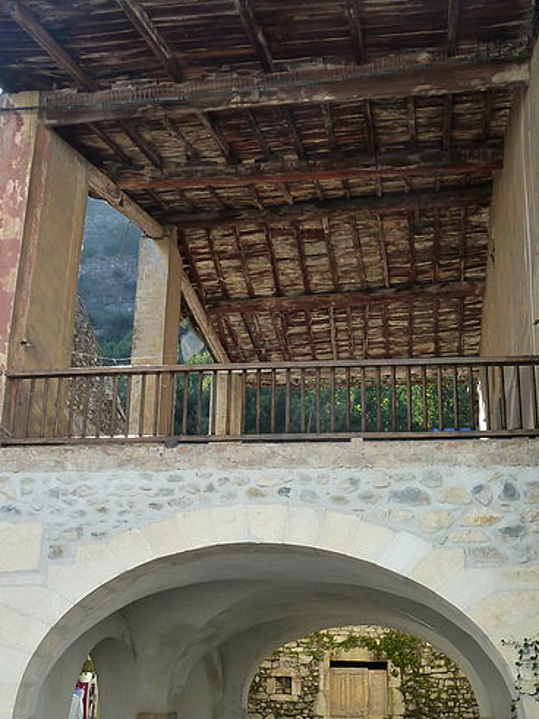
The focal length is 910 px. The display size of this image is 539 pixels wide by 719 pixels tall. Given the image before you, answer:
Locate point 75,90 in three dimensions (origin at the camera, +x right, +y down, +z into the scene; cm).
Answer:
(-164, -227, 793)

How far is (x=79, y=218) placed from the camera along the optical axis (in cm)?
851

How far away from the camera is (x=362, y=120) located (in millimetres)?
8264

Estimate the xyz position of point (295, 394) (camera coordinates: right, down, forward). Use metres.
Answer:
(0.57, 0.79, 20.30)

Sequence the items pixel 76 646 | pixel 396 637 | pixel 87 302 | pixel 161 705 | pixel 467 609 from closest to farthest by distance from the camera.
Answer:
pixel 467 609 → pixel 76 646 → pixel 161 705 → pixel 396 637 → pixel 87 302

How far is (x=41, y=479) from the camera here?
675cm

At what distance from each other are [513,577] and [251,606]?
15.8 feet

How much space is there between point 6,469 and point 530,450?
12.5 ft

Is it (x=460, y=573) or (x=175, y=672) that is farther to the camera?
(x=175, y=672)

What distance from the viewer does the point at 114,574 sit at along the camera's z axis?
6434mm

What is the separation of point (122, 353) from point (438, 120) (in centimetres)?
2069

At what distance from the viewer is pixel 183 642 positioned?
9.66 metres

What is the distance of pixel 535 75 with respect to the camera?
22.5ft

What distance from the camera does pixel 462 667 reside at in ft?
35.9

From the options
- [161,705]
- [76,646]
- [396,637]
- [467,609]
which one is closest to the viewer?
[467,609]

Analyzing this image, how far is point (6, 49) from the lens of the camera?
756cm

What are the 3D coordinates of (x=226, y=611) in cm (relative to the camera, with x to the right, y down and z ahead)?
(-45, 265, 944)

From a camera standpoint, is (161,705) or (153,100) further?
(161,705)

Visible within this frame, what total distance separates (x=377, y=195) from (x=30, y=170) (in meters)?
3.63

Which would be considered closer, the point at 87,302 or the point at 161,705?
the point at 161,705

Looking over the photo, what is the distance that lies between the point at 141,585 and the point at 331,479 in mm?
1826

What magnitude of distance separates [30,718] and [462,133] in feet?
20.3

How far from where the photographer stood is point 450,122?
8220 millimetres
